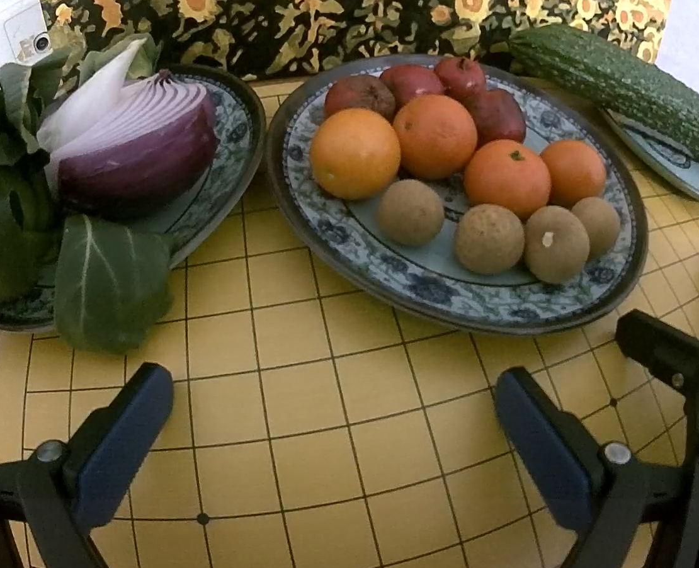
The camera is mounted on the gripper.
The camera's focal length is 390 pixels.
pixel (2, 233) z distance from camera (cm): 7.8
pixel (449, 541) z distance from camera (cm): 9.1
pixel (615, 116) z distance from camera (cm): 20.3
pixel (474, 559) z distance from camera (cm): 8.8
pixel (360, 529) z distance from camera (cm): 9.3
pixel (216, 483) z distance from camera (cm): 9.8
